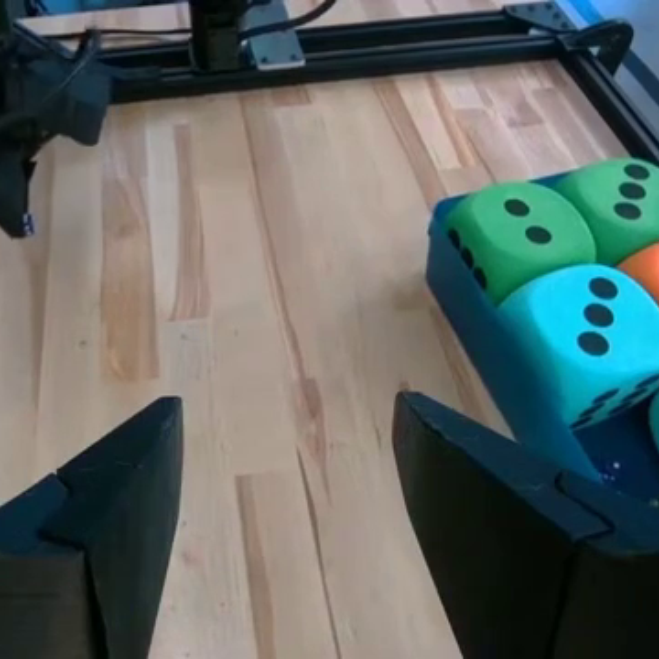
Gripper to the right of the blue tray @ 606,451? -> No
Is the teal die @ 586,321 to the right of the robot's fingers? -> Yes
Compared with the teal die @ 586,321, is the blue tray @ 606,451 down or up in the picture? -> down
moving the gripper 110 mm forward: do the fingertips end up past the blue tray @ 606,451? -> No
